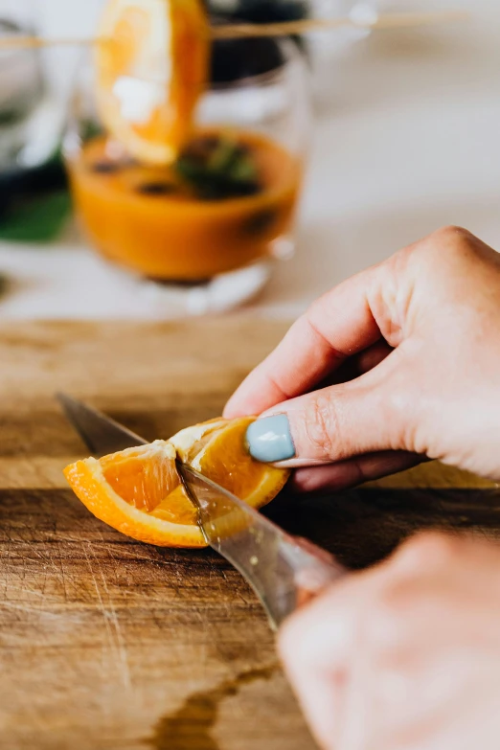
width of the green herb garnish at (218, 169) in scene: 3 cm
